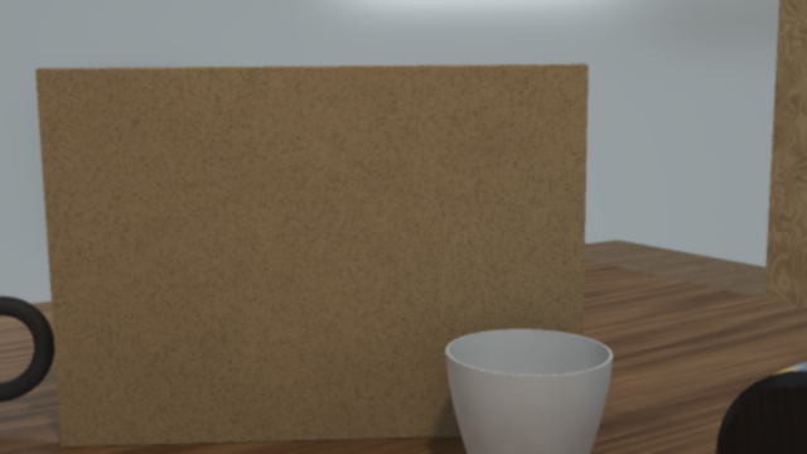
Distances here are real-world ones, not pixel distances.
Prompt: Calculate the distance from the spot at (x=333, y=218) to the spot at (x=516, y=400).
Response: 12cm

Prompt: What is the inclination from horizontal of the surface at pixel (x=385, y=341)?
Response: 90 deg

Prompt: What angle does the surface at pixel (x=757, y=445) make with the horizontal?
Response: 90 deg

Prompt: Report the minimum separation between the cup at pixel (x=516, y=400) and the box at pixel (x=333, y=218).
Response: 1cm

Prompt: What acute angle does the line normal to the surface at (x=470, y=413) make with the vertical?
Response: 79 deg

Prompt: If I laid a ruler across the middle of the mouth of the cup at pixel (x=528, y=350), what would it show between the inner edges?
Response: 7cm

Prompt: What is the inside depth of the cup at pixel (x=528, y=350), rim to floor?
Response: 5cm

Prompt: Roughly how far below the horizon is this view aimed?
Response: 8 deg

